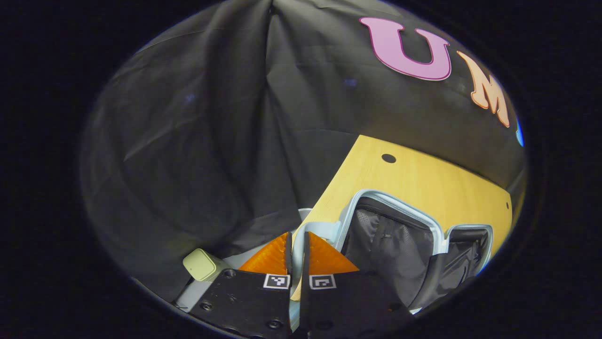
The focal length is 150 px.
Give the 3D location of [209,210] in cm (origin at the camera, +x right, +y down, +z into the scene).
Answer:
(-38.9, 18.3, 54.3)

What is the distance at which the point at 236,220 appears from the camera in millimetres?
667

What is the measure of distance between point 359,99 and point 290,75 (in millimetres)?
275

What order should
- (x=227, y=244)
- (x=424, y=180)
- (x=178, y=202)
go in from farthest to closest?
1. (x=227, y=244)
2. (x=178, y=202)
3. (x=424, y=180)

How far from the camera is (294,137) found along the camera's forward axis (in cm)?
63.8

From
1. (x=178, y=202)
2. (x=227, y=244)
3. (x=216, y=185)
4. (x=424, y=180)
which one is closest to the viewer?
(x=424, y=180)

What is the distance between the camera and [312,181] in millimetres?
807

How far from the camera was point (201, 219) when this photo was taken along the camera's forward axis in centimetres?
52.2

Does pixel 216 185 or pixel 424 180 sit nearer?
pixel 424 180

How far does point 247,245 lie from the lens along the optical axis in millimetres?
747

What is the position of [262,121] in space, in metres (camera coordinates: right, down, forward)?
(-0.154, -0.232, 0.561)

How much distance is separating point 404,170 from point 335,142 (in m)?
0.314

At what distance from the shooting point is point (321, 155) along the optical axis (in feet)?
2.213

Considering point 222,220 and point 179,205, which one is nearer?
point 179,205

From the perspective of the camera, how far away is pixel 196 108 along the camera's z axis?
34.5 cm

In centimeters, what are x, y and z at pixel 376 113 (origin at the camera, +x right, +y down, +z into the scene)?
(26.2, -23.1, 43.2)

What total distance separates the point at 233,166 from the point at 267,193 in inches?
9.54

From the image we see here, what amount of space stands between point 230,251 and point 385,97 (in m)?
1.121

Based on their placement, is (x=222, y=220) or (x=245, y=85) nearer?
(x=245, y=85)

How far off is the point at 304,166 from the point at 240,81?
531 millimetres

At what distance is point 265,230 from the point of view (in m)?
0.781

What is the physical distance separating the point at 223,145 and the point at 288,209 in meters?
0.525

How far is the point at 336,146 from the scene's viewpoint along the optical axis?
0.604m
